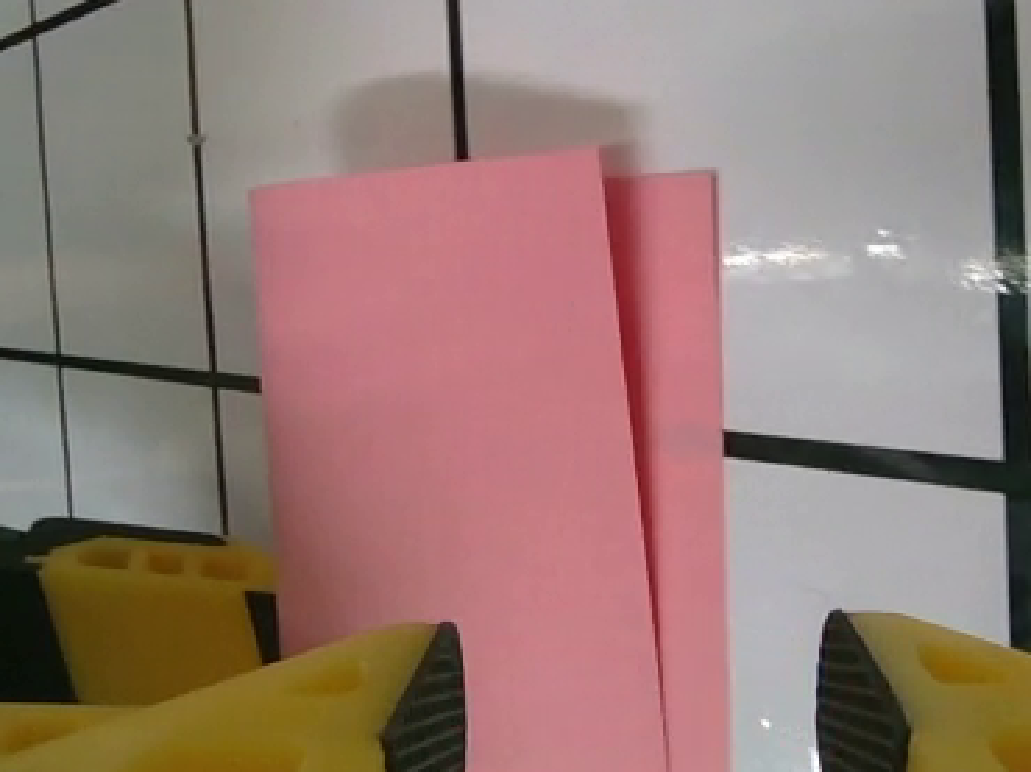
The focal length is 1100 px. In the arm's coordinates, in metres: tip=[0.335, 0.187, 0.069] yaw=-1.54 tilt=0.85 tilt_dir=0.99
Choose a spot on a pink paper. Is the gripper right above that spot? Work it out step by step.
Pink paper: at (502, 360)
Going straight down, the gripper lands at: (964, 534)
Error right in the image: about -0.077 m
Error up in the image: about 0.018 m
Image right, in the arm's axes = (cos(yaw), sin(yaw)) = (cos(-1.54), sin(-1.54)) = (0.031, -1.000)
Image up, in the arm's axes = (-sin(yaw), cos(yaw)) = (1.000, 0.031)
Move = error right * image right + error up * image up = -0.077 * (0.031, -1.000) + 0.018 * (1.000, 0.031) = (0.016, 0.078) m
Target = tip + move = (0.335, 0.187) + (0.016, 0.078) = (0.351, 0.265) m
Length of the move = sqrt(0.016^2 + 0.078^2) = 0.080 m
Lined up (within 0.02 m)? 0.080 >= 0.02, so no
